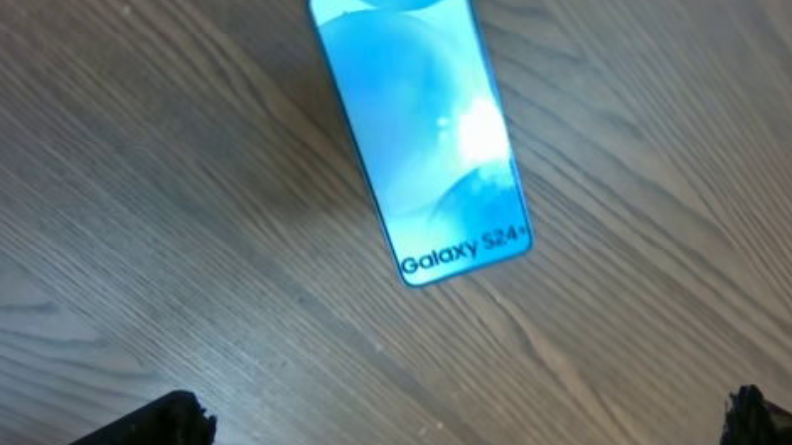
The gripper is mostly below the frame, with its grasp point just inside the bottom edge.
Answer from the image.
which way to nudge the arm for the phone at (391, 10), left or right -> Left.
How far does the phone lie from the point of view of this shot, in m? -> 0.257 meters.
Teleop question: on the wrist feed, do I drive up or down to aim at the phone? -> Up.
